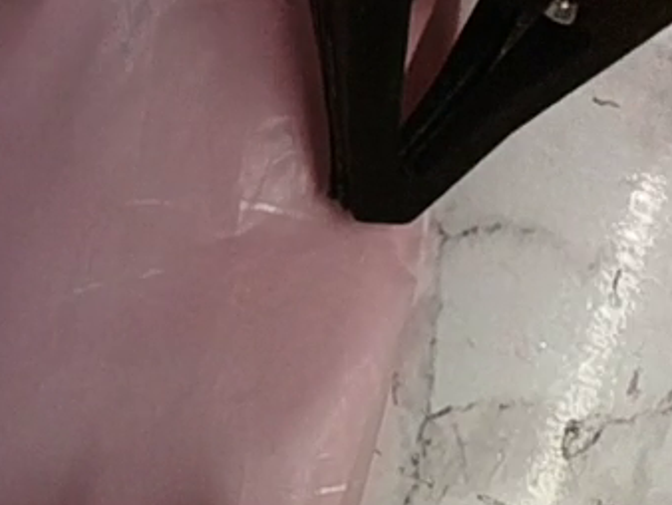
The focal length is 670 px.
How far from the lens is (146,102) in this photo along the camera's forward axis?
0.150m

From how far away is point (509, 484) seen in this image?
0.484 feet

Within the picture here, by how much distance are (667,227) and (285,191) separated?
9.8 centimetres

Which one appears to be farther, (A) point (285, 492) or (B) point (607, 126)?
(B) point (607, 126)

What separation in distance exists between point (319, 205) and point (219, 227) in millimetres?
23

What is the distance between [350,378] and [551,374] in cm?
4.8

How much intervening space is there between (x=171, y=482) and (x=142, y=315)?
38mm

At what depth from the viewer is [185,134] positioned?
150 millimetres

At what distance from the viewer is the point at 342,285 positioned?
0.490 ft

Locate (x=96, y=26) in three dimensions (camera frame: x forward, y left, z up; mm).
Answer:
(150, 58, 55)

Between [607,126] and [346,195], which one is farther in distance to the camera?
[607,126]

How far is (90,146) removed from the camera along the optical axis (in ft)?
0.481

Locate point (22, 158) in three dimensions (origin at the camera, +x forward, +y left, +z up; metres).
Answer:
(0.144, 0.073, 0.022)

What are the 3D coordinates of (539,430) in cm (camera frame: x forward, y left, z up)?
(15.0, -4.8, -4.1)

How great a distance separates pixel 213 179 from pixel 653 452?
12.6cm

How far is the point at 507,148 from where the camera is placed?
0.159 metres

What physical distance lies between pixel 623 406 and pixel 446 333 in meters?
0.049

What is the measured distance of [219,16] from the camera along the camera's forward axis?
154mm

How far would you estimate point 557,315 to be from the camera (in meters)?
0.154

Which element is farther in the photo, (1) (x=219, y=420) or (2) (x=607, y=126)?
(2) (x=607, y=126)

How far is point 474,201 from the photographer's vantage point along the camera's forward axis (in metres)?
0.156
